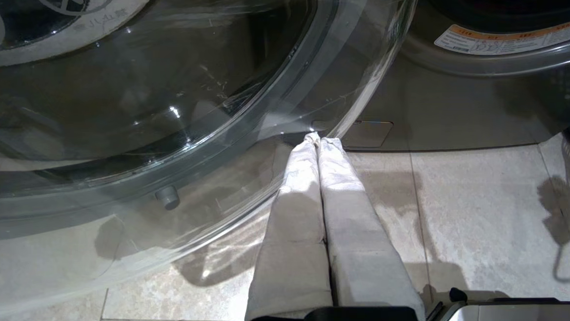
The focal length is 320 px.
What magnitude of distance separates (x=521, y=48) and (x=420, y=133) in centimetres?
23.0

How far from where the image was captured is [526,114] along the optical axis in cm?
64.2

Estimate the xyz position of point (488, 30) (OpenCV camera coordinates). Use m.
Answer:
(0.312, -0.200, 0.485)

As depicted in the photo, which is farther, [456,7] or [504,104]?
[504,104]

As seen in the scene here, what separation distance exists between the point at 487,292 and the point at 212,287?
0.571 m

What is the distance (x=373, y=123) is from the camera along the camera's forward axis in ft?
2.146

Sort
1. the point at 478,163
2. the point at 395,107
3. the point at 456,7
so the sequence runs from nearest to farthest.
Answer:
the point at 456,7 < the point at 395,107 < the point at 478,163

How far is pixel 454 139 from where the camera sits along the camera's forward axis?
715 mm

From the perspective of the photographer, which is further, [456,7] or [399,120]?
[399,120]

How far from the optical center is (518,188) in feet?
2.422

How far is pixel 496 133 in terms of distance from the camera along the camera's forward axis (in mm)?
705

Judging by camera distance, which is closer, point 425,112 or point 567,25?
point 567,25

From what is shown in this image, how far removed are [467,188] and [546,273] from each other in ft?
0.752

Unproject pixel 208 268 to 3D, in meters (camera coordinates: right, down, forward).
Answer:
(-0.162, 0.228, 0.663)

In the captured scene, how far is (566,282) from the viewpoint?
2.119 feet

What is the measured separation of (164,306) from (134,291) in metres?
0.073

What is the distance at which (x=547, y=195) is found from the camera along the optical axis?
2.395 feet

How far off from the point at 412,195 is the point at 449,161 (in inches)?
5.40

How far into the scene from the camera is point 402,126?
0.661m

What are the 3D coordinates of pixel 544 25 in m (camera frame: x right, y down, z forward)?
(0.394, -0.205, 0.480)

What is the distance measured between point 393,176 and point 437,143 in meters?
0.125

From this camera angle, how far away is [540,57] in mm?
516

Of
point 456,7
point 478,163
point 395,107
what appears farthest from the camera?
point 478,163
